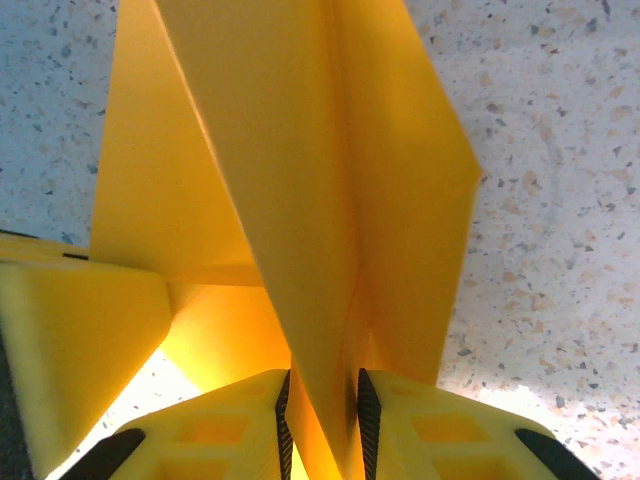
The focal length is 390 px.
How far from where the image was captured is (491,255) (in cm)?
9.7

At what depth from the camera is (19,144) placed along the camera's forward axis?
127 mm

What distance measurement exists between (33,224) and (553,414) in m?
0.169

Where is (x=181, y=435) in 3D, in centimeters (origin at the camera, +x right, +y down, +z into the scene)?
(-2.3, 3.2, 6.4)

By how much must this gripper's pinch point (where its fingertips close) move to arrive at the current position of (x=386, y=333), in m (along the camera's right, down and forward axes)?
(0.016, -0.011, 0.011)

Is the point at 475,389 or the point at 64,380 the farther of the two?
the point at 475,389

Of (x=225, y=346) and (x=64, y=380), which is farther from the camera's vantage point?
(x=225, y=346)

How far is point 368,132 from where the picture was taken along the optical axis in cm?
9.5

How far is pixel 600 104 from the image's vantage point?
0.086 metres

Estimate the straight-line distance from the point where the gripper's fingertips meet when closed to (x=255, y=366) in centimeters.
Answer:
3.1

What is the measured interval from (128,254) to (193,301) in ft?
0.089

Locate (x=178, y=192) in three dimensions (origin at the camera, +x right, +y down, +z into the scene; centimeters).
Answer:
(-4.2, -1.5, 11.5)

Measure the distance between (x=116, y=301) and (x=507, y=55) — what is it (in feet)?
0.335

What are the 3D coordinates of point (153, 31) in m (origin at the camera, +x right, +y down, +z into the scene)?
(-0.046, -0.058, 0.106)

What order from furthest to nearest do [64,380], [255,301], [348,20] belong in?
[255,301] → [348,20] → [64,380]

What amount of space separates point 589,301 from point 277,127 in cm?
8.4

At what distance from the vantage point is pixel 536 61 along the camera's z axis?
0.087m

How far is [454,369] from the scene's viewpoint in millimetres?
105

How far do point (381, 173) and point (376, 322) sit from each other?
3.9 centimetres

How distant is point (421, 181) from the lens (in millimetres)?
94

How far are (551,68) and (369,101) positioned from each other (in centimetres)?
4.1

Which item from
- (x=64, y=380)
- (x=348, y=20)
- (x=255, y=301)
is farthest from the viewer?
(x=255, y=301)

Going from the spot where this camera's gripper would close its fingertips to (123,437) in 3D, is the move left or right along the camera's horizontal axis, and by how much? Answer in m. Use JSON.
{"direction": "left", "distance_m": 0.033}

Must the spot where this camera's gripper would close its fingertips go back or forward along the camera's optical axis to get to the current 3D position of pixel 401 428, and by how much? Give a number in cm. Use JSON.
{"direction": "back", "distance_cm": 3.0}

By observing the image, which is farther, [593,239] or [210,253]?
[210,253]

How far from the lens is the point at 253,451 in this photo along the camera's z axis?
0.057m

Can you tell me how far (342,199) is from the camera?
93 mm
